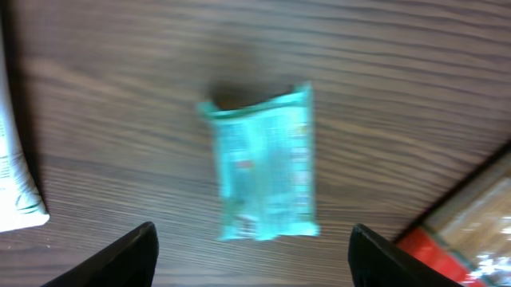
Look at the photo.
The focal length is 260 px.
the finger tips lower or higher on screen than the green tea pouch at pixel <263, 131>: lower
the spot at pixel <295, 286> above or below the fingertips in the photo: below
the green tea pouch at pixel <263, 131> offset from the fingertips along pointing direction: 10 cm
